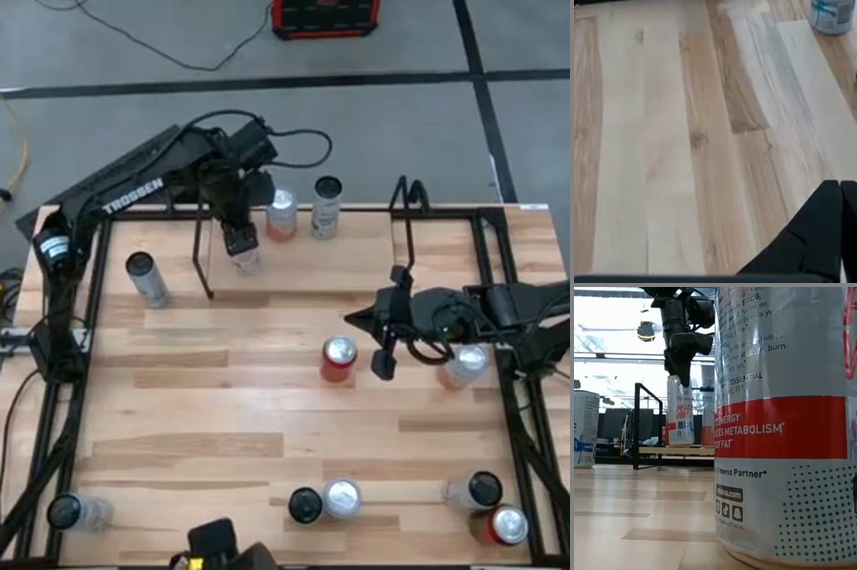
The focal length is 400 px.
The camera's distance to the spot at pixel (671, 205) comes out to 36.7 cm.
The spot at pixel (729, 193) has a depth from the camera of 36.7 cm.
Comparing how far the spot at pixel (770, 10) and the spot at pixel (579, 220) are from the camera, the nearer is the spot at pixel (579, 220).
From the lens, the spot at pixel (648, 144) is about 42.2 cm away.
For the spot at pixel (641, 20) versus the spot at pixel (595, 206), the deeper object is the spot at pixel (641, 20).
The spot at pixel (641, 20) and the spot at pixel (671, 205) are 30.2 cm apart.
